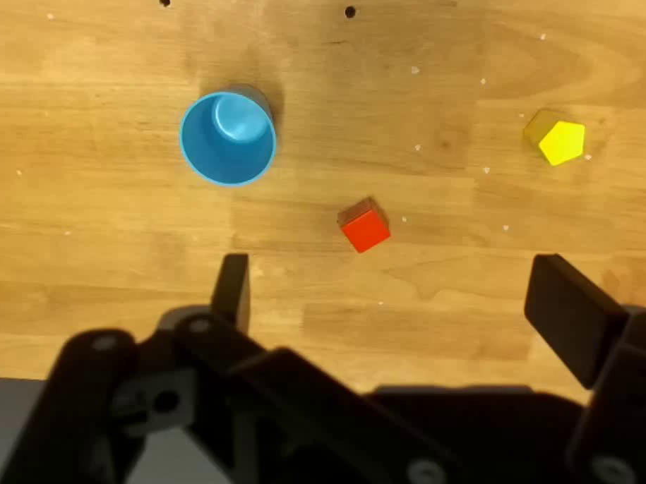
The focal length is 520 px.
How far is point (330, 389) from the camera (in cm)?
8.8
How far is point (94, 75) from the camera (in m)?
0.486
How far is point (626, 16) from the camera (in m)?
0.442
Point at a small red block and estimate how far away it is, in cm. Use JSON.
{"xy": [366, 229], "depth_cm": 51.9}
